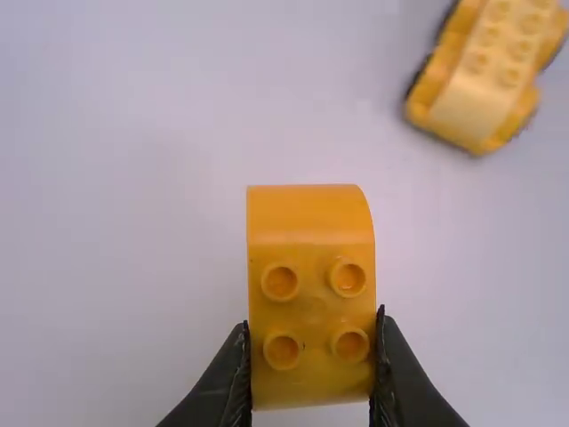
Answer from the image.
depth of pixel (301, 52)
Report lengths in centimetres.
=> 21.2 centimetres.
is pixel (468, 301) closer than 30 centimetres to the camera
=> Yes
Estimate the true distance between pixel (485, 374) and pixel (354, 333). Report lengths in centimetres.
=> My estimate is 14.0 centimetres.
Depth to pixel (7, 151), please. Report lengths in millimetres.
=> Estimated at 207 millimetres.
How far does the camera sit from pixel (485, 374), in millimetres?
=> Its depth is about 178 millimetres.
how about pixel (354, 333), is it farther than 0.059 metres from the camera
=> Yes
